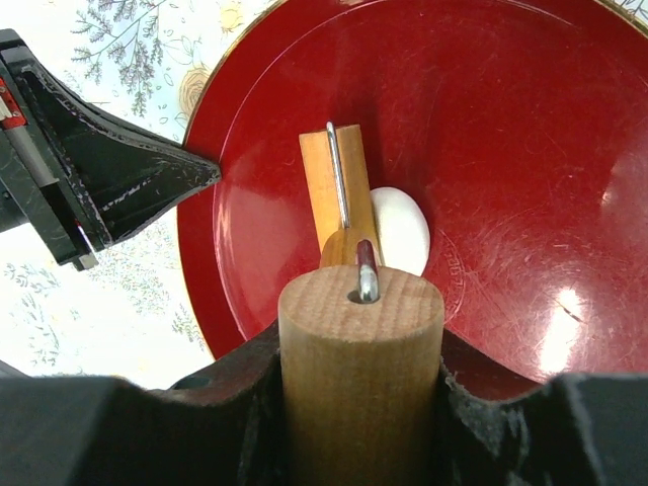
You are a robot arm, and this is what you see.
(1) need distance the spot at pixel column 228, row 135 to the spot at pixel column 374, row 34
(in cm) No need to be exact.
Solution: Best guess: 11 cm.
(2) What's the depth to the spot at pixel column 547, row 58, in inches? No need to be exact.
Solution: Somewhere near 7 in.
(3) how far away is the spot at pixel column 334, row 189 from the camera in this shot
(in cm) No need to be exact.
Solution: Roughly 20 cm.
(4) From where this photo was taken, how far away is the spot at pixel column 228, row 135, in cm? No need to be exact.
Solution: About 28 cm from the camera.
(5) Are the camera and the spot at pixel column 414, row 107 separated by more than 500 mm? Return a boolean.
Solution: false
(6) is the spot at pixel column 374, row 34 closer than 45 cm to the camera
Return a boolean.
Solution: true
